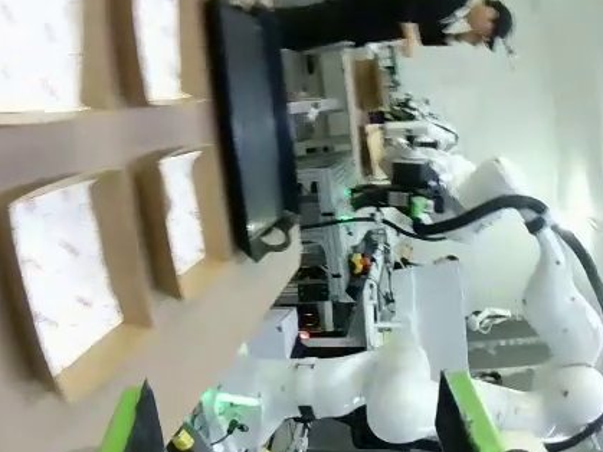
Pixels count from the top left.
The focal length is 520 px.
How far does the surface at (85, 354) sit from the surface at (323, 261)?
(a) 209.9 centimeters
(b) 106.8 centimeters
a
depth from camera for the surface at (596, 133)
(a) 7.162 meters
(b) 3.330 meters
b
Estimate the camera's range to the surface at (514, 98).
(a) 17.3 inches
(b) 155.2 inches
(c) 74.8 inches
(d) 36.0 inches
b
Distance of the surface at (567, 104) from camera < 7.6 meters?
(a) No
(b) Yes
b
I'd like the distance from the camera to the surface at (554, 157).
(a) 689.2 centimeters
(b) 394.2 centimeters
b
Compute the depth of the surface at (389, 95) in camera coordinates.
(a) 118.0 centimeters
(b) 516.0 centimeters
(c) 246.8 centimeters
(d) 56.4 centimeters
c
